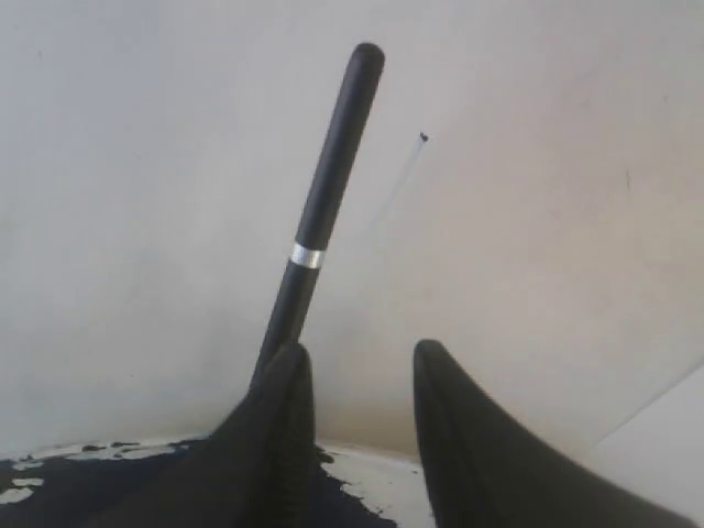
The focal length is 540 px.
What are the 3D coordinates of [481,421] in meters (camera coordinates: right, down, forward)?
(0.020, 0.028, 0.083)

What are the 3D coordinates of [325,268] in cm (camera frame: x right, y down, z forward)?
(-0.9, 1.0, 19.6)

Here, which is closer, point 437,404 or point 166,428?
point 437,404

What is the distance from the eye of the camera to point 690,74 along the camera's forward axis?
0.548 feet

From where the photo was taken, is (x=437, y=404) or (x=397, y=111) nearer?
(x=437, y=404)

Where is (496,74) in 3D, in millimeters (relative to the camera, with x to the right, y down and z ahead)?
(45, -51, 169)

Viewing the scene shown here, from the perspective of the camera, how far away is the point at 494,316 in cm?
20.1

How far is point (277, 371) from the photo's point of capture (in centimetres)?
10.4

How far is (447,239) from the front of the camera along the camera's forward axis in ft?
0.623

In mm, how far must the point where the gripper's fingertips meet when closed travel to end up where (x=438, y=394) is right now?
32

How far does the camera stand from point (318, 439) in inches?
8.84

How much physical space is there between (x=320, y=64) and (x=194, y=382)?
0.132 metres

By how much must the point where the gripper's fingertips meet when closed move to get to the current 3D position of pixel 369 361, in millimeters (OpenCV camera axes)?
(5, 13, 90)

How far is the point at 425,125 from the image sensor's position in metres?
0.175

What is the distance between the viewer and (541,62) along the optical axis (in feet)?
0.548

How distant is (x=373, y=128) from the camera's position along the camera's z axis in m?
0.176

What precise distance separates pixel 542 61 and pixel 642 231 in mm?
69

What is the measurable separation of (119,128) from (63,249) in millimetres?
51

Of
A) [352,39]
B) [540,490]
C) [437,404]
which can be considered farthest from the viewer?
[352,39]

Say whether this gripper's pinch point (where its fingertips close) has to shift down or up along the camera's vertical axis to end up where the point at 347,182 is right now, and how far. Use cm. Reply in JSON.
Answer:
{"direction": "up", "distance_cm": 5.3}

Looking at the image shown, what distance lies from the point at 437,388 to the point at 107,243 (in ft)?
0.474

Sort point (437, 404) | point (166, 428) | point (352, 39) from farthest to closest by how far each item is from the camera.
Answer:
point (166, 428)
point (352, 39)
point (437, 404)

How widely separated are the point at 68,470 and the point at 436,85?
0.670 feet

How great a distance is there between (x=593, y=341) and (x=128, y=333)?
0.576 ft

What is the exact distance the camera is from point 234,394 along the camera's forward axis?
21.8 centimetres

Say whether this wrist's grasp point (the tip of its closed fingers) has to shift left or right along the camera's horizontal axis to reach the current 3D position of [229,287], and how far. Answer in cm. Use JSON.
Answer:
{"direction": "left", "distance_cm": 4.6}

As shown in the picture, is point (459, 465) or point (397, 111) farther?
point (397, 111)
